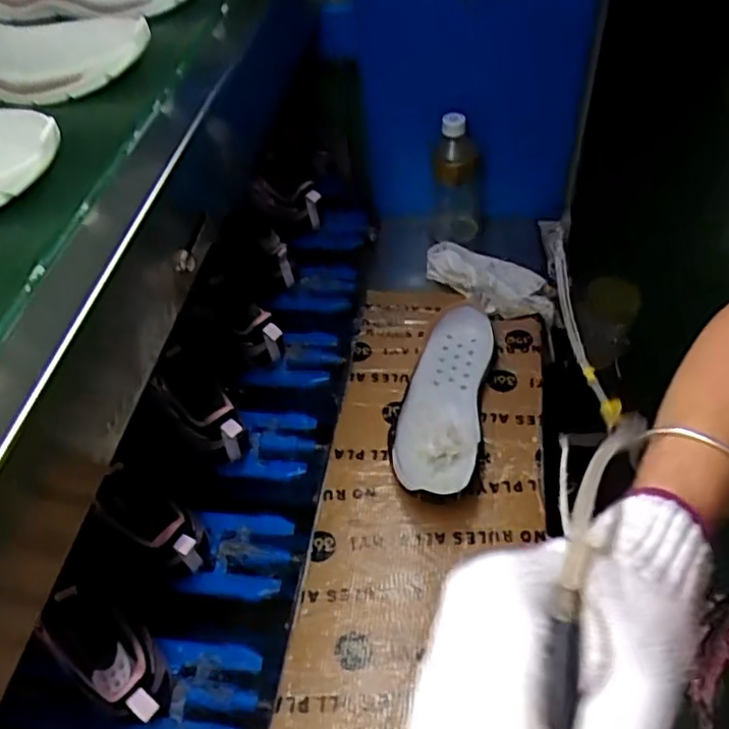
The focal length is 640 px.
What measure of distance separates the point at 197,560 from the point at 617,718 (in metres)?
0.53

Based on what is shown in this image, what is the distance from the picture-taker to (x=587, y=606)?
222mm

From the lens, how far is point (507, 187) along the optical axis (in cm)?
94.5

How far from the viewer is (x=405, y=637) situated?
1.914 ft

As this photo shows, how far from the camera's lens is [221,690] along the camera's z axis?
59.0 cm

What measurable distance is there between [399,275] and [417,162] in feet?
0.51

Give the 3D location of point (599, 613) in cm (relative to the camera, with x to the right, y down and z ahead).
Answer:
(8.1, 8.5, 22.1)

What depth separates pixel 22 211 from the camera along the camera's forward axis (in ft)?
1.36

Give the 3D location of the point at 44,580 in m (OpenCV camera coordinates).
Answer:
(-0.320, 0.216, 0.643)

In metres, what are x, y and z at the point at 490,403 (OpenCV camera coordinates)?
(0.141, 0.044, 0.721)

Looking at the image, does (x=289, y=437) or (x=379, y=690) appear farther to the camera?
(x=289, y=437)

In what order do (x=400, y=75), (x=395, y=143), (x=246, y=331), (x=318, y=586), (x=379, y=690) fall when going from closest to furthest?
(x=379, y=690) < (x=318, y=586) < (x=400, y=75) < (x=246, y=331) < (x=395, y=143)

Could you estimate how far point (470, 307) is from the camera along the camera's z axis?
2.494ft

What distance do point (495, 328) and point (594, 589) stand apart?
56.2 cm

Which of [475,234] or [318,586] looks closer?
[318,586]

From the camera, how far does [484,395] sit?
720mm

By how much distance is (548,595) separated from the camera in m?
0.22

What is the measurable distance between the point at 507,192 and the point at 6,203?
71.6 cm

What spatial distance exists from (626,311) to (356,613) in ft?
1.76

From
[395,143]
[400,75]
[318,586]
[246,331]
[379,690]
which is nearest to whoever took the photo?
[379,690]

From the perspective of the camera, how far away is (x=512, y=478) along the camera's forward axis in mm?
672

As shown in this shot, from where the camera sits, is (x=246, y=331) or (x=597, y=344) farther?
(x=597, y=344)

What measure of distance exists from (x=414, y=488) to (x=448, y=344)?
0.19 meters
